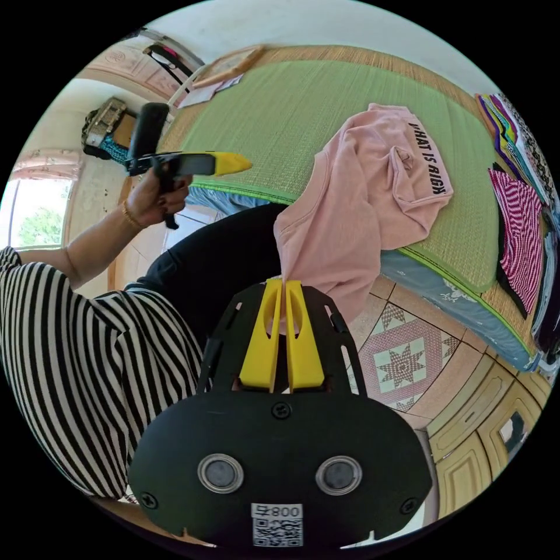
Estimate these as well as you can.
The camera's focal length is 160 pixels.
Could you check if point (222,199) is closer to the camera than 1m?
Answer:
yes
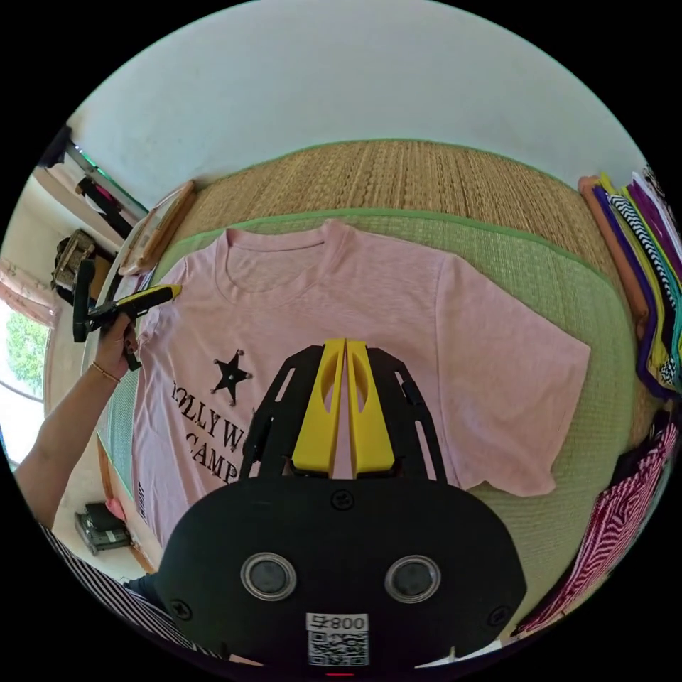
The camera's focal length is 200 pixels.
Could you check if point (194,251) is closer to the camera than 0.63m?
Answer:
yes
